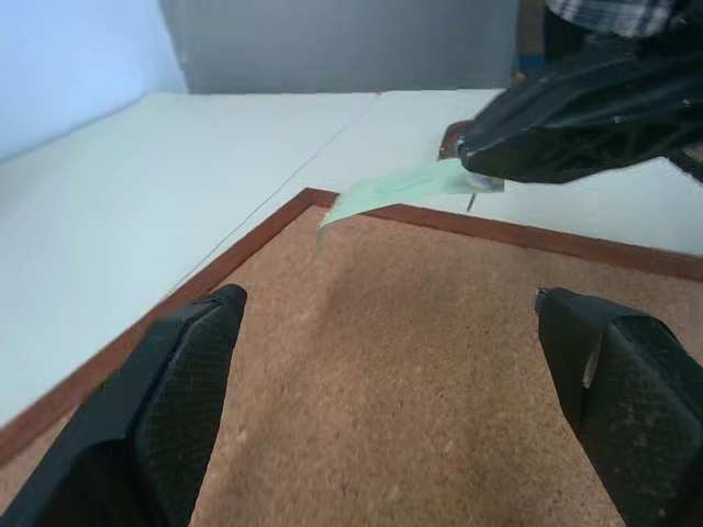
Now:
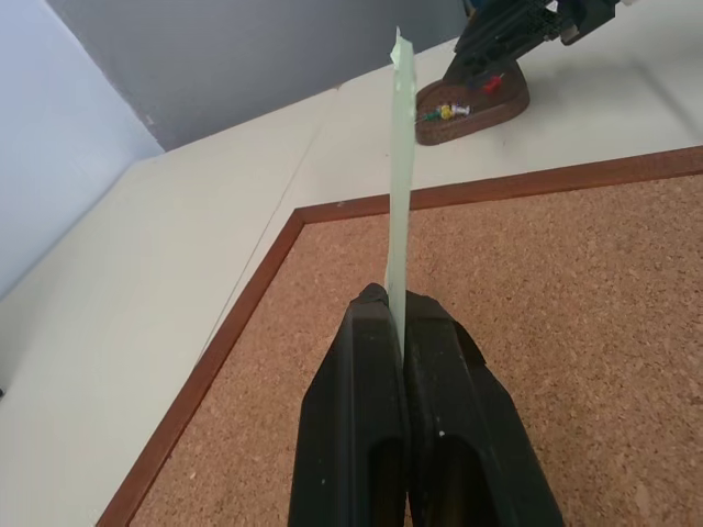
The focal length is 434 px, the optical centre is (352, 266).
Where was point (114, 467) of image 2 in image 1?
[48, 371]
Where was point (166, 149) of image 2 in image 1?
[192, 91]
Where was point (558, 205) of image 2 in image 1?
[554, 265]
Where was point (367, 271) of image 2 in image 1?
[358, 266]
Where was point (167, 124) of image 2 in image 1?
[201, 68]
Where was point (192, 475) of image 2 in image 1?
hidden
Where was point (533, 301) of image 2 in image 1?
[507, 341]
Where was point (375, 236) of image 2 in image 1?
[375, 238]
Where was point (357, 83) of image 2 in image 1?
[398, 96]
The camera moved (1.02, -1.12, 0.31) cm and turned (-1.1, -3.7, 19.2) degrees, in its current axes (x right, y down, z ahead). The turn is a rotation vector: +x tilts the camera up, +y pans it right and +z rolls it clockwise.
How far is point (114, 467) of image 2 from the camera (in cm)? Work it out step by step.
Same point in image 1: (48, 371)
Lens distortion: small
With the camera's turn undone = (48, 371) rotated by (1.1, 3.7, -19.2) degrees = (136, 444)
Parallax in y = 444 - 467 = -23 px
Pixels from centre = 444 - 266 = 178 px
Depth = (focal length * move down - pixels from centre * move ahead) / parallax = (434 * (-1.12) - 178 * 0.31) / (-23) = (-486.08 - 55.18) / (-23) = -541.26 / (-23) = 23.5 cm
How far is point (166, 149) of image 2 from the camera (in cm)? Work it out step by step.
Same point in image 1: (192, 91)
Lens distortion: small
With the camera's turn undone = (192, 91) rotated by (1.1, 3.7, -19.2) degrees = (173, 143)
Parallax in x = 173 - 166 = 7 px, too small to triangulate
Depth: about 80.9 cm
